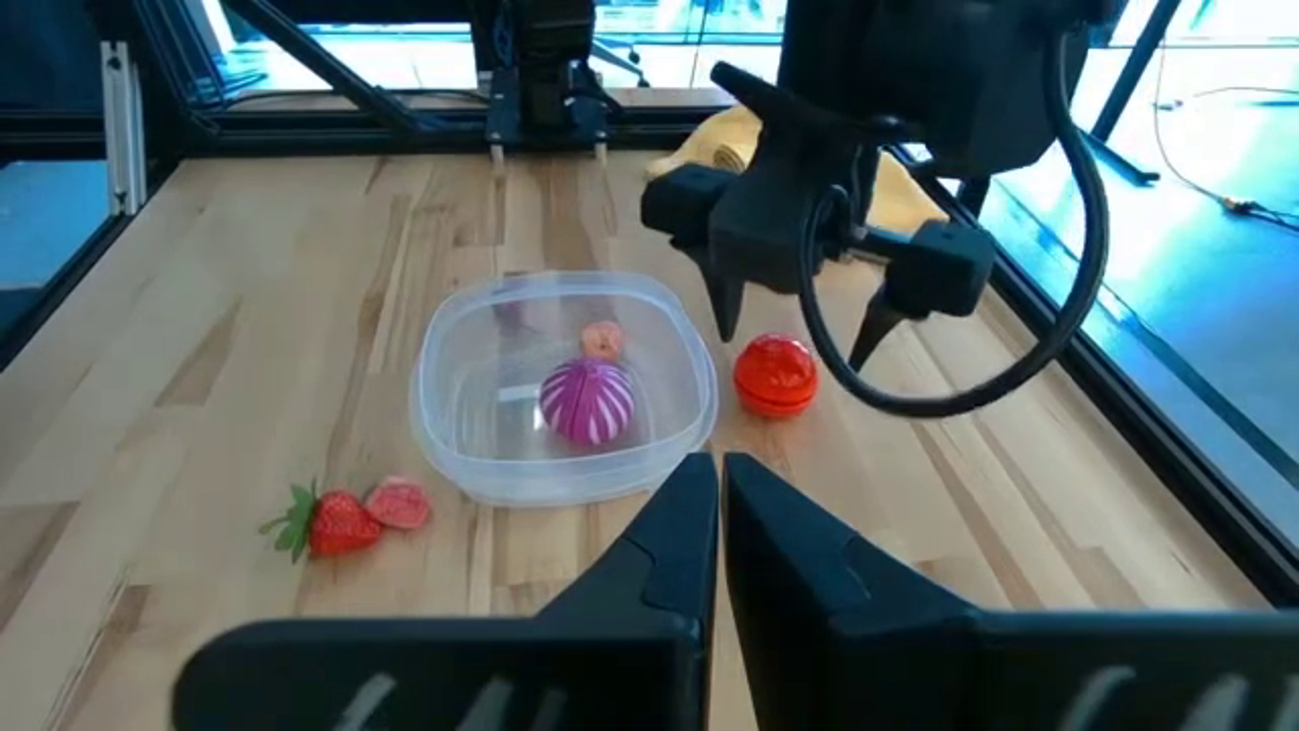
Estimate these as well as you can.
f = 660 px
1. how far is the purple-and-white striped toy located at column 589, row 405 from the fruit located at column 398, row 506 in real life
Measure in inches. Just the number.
4.7
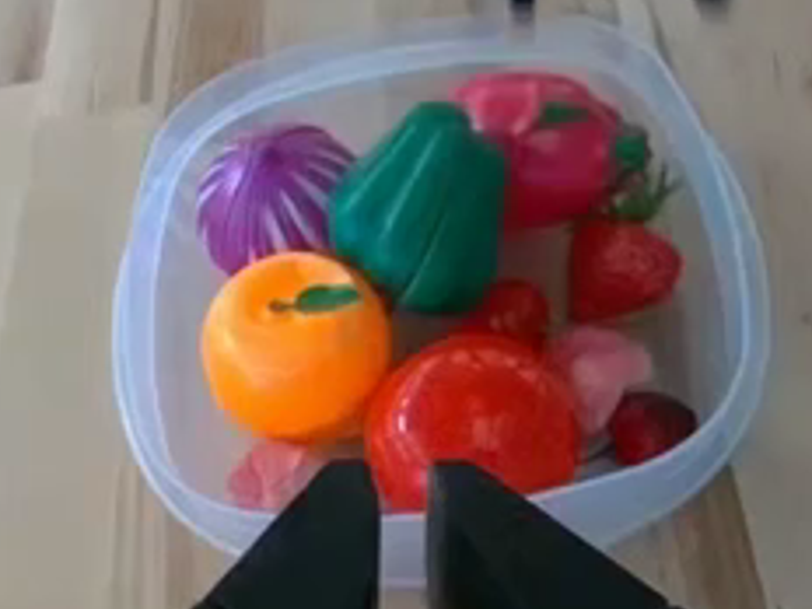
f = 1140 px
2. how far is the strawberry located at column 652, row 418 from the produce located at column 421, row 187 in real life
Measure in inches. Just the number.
3.4
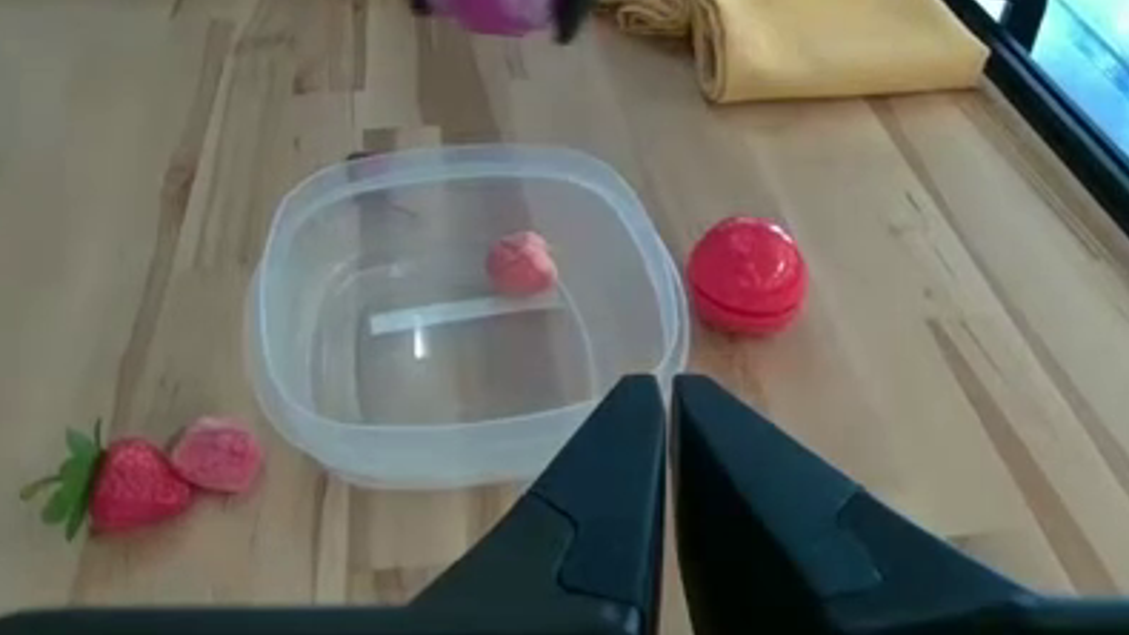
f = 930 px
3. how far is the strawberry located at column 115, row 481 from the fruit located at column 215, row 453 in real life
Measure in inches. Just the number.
1.4
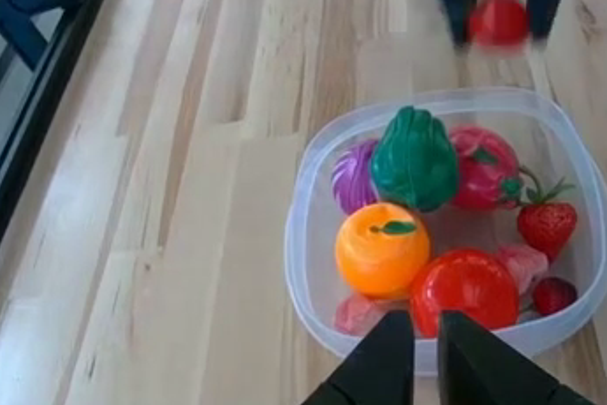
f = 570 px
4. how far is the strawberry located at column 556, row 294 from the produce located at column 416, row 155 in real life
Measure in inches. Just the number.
4.0
